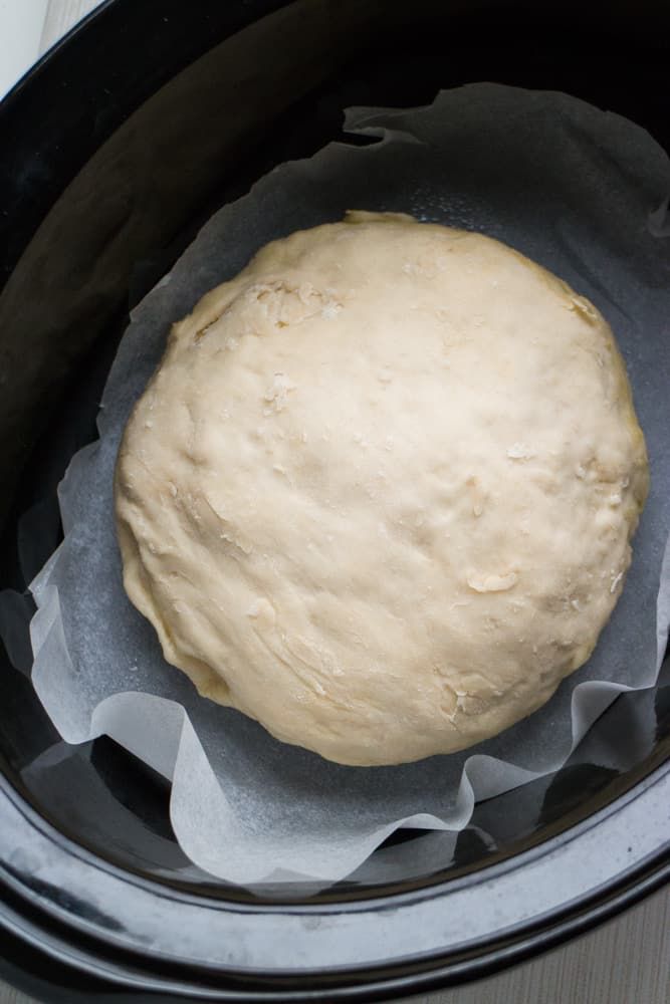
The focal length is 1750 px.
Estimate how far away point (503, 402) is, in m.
0.613
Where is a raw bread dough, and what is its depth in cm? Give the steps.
Position in the image: (381, 490)
Endpoints: (272, 731), (493, 241)
Span in the image = sqrt((493 - 272)^2 + (731 - 241)^2) = 538 px
Real span: about 19.0 cm
Distance from the camera = focal length * real span / span in the image = 1750 * 19.0 / 538 = 61.8 cm
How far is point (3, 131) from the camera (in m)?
0.570
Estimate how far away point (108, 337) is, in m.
0.673
